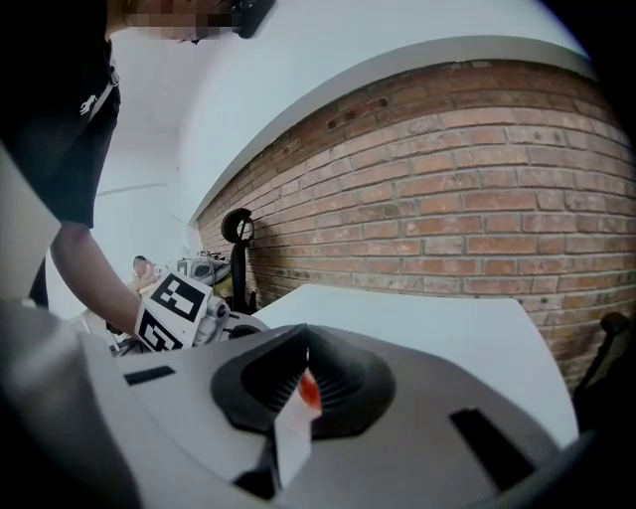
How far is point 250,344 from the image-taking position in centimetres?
7.4

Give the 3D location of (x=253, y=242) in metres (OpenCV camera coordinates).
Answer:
(-0.398, -0.070, 0.909)

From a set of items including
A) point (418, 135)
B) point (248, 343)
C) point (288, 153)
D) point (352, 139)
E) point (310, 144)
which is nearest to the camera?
point (248, 343)

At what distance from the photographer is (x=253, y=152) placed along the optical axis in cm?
61.3

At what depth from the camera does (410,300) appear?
1.325 ft

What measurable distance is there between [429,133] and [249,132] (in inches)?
25.65

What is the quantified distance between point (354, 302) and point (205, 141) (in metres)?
1.42

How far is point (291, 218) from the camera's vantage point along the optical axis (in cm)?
66.7

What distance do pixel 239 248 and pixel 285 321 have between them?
1.172ft

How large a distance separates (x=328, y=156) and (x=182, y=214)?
2.30 m

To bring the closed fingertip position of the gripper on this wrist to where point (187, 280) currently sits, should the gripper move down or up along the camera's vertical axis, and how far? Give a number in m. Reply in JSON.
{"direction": "up", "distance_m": 0.019}

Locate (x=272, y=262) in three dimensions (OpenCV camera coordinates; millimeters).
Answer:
(-251, 56, 836)

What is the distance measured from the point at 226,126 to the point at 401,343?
116.5cm

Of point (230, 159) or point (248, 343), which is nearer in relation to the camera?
point (248, 343)

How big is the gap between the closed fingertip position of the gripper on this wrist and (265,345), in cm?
3.8

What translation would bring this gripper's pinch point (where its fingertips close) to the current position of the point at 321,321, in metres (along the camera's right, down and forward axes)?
(0.020, 0.146, 0.308)

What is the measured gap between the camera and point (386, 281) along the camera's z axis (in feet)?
1.55

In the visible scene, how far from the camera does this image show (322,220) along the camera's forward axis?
571 mm

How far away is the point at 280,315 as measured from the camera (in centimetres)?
47.4

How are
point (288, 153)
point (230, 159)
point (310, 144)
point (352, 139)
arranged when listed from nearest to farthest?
point (352, 139)
point (310, 144)
point (288, 153)
point (230, 159)

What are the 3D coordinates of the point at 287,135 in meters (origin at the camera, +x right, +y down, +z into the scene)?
(-0.129, -0.520, 0.561)

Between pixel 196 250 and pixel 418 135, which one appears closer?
pixel 418 135

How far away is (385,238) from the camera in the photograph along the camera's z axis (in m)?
0.45

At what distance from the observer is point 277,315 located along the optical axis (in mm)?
476

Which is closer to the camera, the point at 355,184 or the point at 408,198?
the point at 408,198

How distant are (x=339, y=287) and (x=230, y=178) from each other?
0.93 metres

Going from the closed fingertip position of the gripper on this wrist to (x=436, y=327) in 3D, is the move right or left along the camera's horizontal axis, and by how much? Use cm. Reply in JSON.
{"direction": "right", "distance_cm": 28.4}
